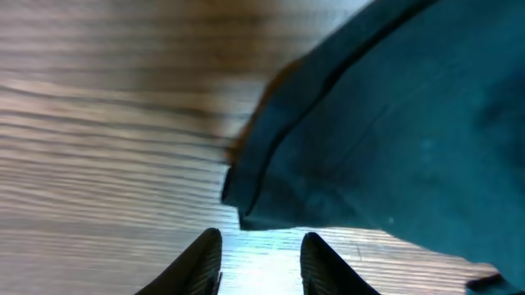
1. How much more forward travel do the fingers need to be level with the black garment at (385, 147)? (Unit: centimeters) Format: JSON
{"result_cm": 2.9}
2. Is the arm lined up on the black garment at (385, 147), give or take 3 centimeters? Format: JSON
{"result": false}
